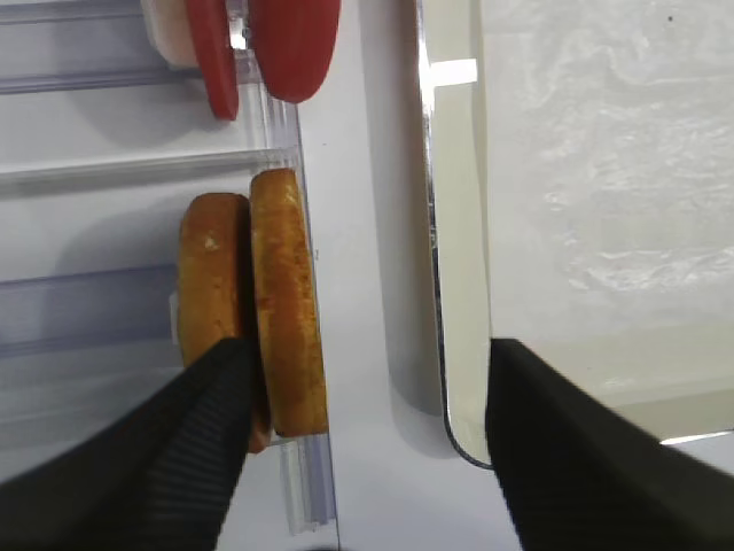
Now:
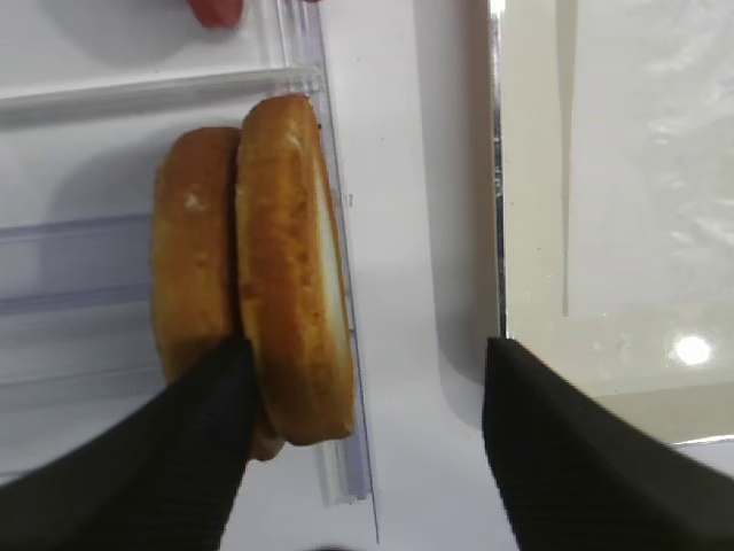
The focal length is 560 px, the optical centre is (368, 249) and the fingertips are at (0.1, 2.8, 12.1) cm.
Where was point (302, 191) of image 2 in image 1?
[300, 233]
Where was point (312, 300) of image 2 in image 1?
[311, 308]
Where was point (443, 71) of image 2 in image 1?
[389, 155]
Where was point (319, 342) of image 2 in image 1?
[315, 341]
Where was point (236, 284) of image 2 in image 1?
[252, 299]
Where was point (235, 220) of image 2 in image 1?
[251, 254]
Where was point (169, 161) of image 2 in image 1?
[188, 214]
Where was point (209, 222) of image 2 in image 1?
[222, 257]
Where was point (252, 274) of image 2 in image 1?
[266, 291]
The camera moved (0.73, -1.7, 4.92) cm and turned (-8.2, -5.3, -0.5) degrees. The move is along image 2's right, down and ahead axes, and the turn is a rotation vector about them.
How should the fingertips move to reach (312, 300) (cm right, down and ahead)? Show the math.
Match in image 1: (311, 308)
Lens distortion: small
Without the rotation = (311, 308) rotated by (8.2, 5.3, 0.5) degrees = (363, 227)
Shift in y = 227 - 300 = -73 px
Pixels from centre = 227 - 249 = -22 px
Depth = (focal length * move down - pixels from centre * move ahead) / shift = (560 * (-1.7) - (-22) * 4.92) / (-73) = (-952 - (-108.24)) / (-73) = -843.76 / (-73) = 11.6 cm
Right of the camera = (x - centre x) * depth / focal length = (312 - 368) * 11.6 / 560 = -1.2 cm
Down from the camera = (y - centre y) * depth / focal length = (300 - 249) * 11.6 / 560 = 1.1 cm
From the fingertips = (right, down, depth) - fingertips = (-1.2, 1.1, 11.6) - (0.1, 2.8, 12.1) = (-1.3, -1.7, -0.5) cm
Between the fingers? no
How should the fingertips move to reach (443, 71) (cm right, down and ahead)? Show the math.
Match in image 1: (389, 155)
Lens distortion: small
Without the rotation = (389, 155) rotated by (8.2, 5.3, 0.5) degrees = (444, 69)
Shift in y = 69 - 71 = -2 px, too small to triangulate
Estimated depth: about 20.6 cm
Right of the camera = (x - centre x) * depth / focal length = (443 - 368) * 20.6 / 560 = 2.8 cm
Down from the camera = (y - centre y) * depth / focal length = (71 - 249) * 20.6 / 560 = -6.5 cm
From the fingertips = (right, down, depth) - fingertips = (2.8, -6.5, 20.6) - (0.1, 2.8, 12.1) = (2.7, -9.3, 8.5) cm
Between the fingers? no
